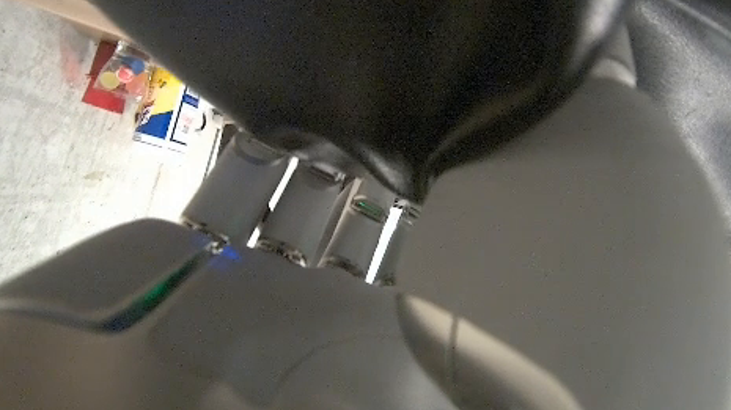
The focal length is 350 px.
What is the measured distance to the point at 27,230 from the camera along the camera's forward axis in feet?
2.950

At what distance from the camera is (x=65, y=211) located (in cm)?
101.0

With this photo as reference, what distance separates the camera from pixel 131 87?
862 millimetres

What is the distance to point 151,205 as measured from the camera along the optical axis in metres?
1.585

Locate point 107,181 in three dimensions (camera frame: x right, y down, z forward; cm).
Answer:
(-75.9, -7.0, 117.2)

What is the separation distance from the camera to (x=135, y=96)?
2.864 ft

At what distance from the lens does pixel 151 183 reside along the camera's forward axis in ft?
4.965

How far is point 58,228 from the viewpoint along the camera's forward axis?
39.82 inches

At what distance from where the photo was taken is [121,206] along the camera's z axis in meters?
1.330

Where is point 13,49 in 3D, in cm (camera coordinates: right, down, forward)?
(-61.4, -25.8, 70.5)

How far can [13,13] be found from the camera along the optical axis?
0.681 meters

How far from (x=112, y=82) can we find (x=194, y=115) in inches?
6.62

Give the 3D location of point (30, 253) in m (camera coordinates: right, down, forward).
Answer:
(-0.760, 0.100, 0.936)
